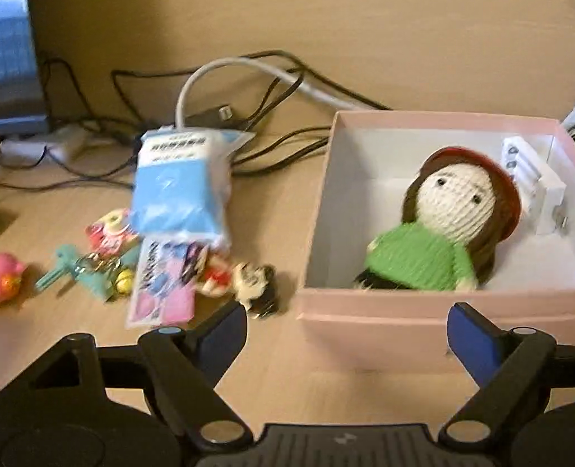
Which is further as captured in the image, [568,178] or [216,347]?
[568,178]

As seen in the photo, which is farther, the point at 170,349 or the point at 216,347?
the point at 216,347

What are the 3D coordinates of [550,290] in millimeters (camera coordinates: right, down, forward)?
(122, 28, 171)

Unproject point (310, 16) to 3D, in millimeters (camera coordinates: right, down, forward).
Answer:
(16, -193, 347)

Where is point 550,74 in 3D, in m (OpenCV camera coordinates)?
(0.227, -0.140, 0.304)

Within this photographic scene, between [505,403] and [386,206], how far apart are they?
0.883ft

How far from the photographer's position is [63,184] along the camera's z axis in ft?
1.431

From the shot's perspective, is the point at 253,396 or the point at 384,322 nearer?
the point at 384,322

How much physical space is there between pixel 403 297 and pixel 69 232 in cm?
31.4

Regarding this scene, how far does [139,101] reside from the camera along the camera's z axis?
0.461 m

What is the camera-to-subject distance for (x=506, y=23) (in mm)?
291

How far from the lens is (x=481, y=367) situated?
9.8 centimetres

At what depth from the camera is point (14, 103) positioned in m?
0.333

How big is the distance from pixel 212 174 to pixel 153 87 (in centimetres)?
21.5

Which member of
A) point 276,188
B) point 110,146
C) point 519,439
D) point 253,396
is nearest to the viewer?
point 519,439

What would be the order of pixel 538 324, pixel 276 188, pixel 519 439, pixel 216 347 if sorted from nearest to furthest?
1. pixel 519 439
2. pixel 216 347
3. pixel 538 324
4. pixel 276 188

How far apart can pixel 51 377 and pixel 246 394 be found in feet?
0.529

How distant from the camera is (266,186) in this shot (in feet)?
1.236

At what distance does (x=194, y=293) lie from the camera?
25.5 centimetres

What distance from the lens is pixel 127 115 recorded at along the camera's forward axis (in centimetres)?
47.8

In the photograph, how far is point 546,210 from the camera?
260 mm

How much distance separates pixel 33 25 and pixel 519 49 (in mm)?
424

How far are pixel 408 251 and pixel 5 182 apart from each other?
19.98 inches
